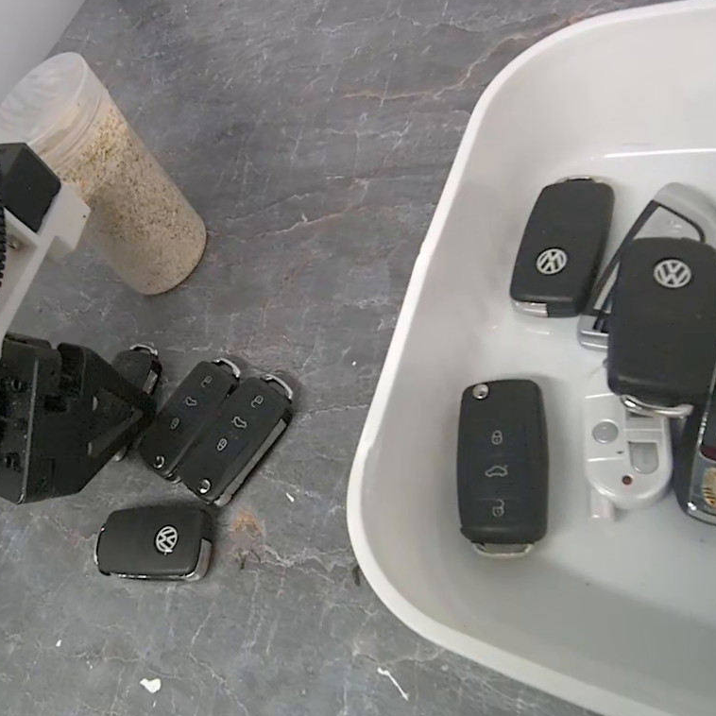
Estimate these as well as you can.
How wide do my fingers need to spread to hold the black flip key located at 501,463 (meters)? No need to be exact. 0.03 meters
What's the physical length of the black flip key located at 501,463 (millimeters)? 67 millimeters
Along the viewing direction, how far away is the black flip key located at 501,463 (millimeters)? 249 millimeters
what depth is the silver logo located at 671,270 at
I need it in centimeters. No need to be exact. 24 centimeters
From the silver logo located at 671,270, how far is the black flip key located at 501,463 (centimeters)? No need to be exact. 9 centimeters
